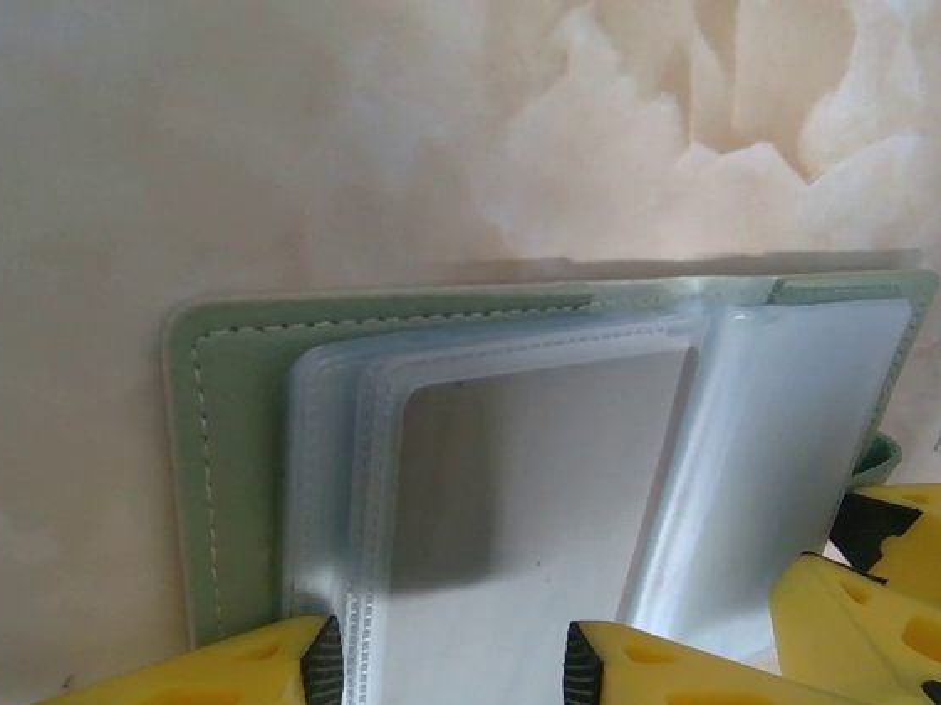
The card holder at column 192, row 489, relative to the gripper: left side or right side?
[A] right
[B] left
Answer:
[B] left
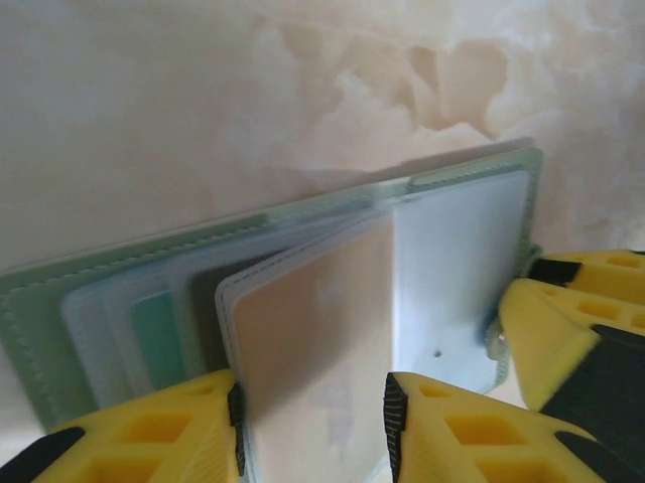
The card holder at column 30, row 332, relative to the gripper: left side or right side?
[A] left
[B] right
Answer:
[A] left
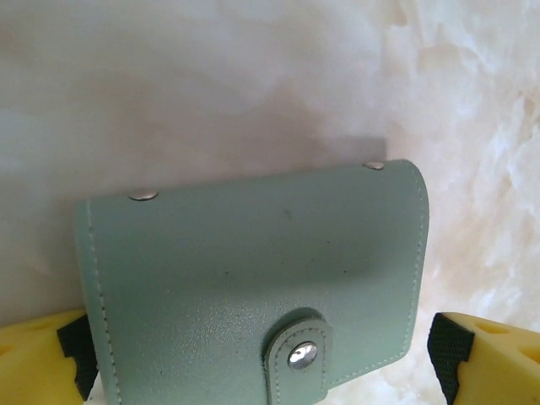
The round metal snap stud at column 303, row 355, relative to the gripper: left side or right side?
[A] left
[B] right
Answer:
[B] right
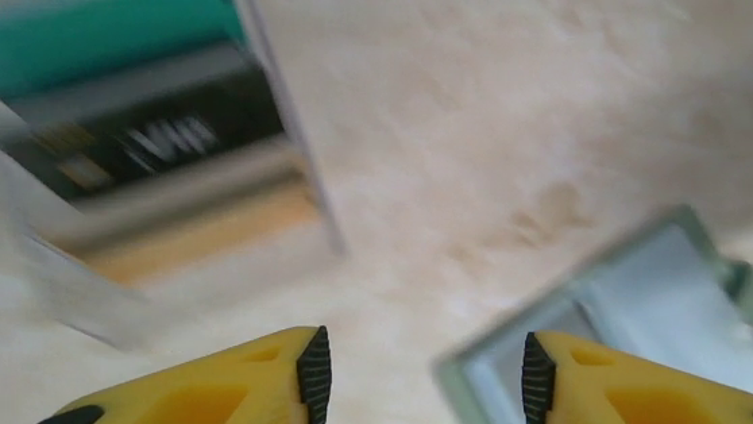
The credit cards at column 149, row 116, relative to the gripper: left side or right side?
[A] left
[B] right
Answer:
[A] left
